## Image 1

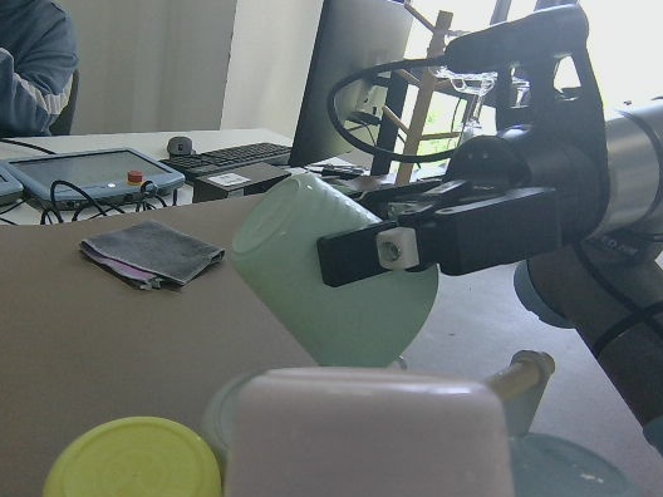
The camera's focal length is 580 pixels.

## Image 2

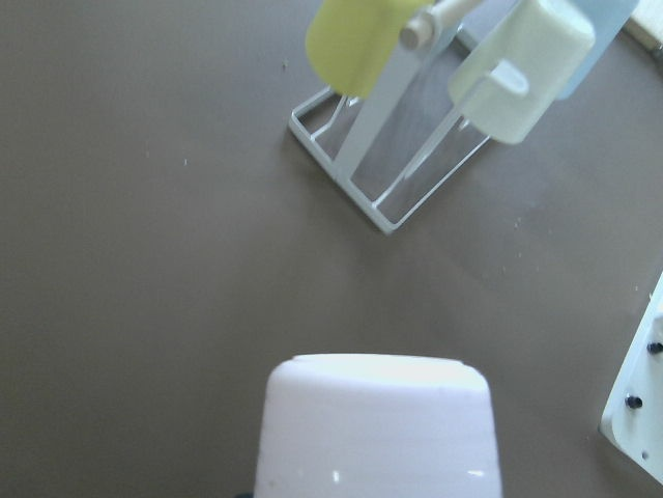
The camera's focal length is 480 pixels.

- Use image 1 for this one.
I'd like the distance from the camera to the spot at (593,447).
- 527 millimeters.
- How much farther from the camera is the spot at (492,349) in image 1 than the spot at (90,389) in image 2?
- 316 millimeters.
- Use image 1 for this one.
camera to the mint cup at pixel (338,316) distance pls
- 287 millimeters.
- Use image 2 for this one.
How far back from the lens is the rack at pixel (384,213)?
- 464 millimeters.
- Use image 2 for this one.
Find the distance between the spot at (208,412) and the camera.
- 352 millimeters.
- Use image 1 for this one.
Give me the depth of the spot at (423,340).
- 643 millimeters.
